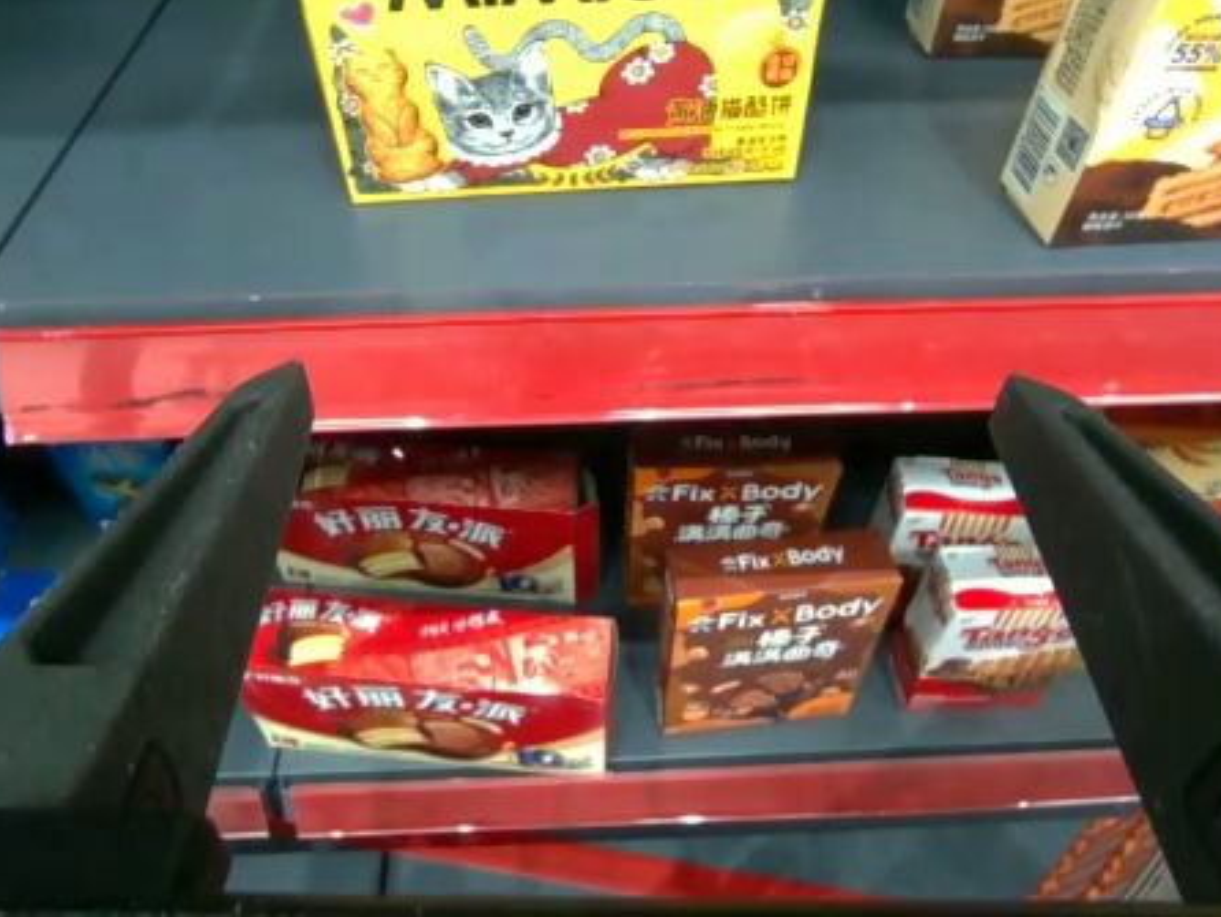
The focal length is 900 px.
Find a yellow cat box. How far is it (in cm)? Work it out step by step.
Location: (548, 58)
Opposite edges: (318, 67), (811, 67)
Apparent size = 811 - 318 = 493 px
Physical size ~ 18.3 cm
Depth = focal length * physical size / apparent size = 900 * 18.3 / 493 = 33.4 cm
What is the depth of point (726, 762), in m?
0.708
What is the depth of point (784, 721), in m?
0.734
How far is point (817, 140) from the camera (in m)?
0.408
